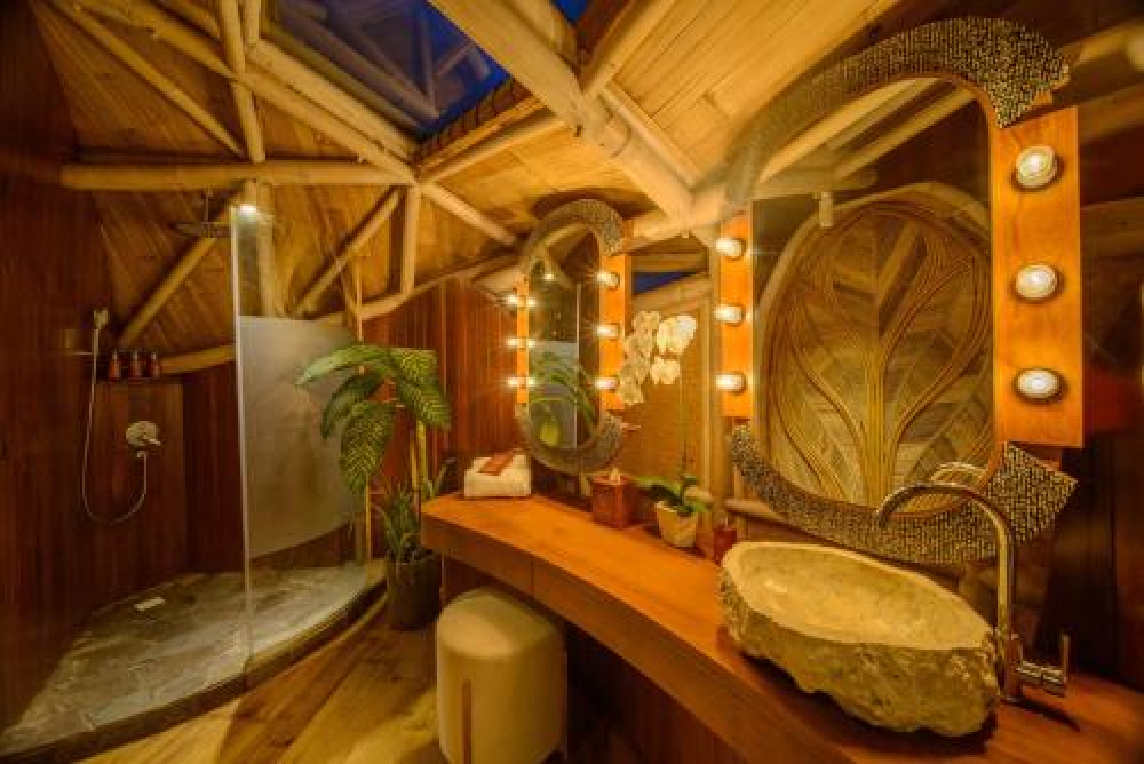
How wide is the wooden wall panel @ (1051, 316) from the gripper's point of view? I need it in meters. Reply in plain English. From the image, the width of the wooden wall panel @ (1051, 316) is estimated at 0.17 m.
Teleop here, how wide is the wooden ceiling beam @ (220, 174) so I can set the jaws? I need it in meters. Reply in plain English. Edge to edge, the wooden ceiling beam @ (220, 174) spans 0.08 m.
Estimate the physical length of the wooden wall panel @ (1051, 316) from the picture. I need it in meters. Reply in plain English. The longest visible dimension of the wooden wall panel @ (1051, 316) is 0.62 m.
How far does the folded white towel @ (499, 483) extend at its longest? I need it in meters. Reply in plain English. The longest side of the folded white towel @ (499, 483) is approximately 0.26 m.
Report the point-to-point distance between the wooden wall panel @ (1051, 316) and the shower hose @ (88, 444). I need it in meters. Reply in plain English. In the real scene, the wooden wall panel @ (1051, 316) and the shower hose @ (88, 444) are separated by 3.25 m, point to point.
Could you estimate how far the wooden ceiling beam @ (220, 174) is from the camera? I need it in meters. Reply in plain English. From where the picture was taken, the wooden ceiling beam @ (220, 174) is about 2.05 m away.
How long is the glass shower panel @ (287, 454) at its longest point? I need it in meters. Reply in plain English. From one end to the other, the glass shower panel @ (287, 454) is roughly 1.79 m.
